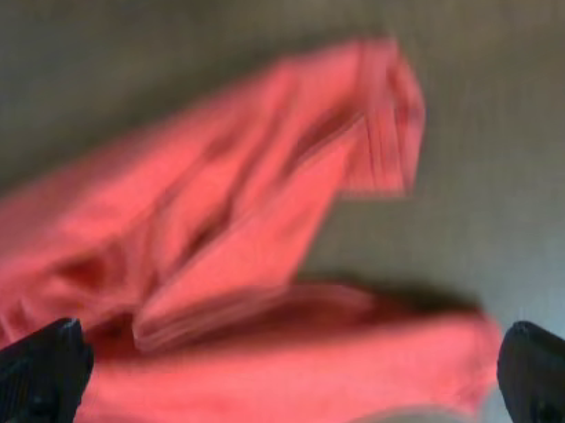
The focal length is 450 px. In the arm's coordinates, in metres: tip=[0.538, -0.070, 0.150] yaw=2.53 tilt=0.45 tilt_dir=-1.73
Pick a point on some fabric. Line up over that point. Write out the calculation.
Fabric: pixel (149, 244)
Spot straight below the gripper: (353, 236)
Offset right in the picture ≈ -0.119 m
Offset up in the picture ≈ -0.008 m
Picture right, in the arm's axes = (cos(yaw), sin(yaw)) = (cos(2.53), sin(2.53)) = (-0.819, 0.574)
Picture up, in the arm's axes = (-sin(yaw), cos(yaw)) = (-0.574, -0.819)
Move = offset right × picture right + offset up × picture up = -0.119 × (-0.819, 0.574) + (-0.008) × (-0.574, -0.819) = (0.102, -0.062) m
Target = tip + move = (0.538, -0.070) + (0.102, -0.062) = (0.640, -0.132) m
Distance to move = √(0.102² + (-0.062)²) = 0.119 m
Lined up already (within 0.02 m)? 0.119 ≥ 0.02, so no
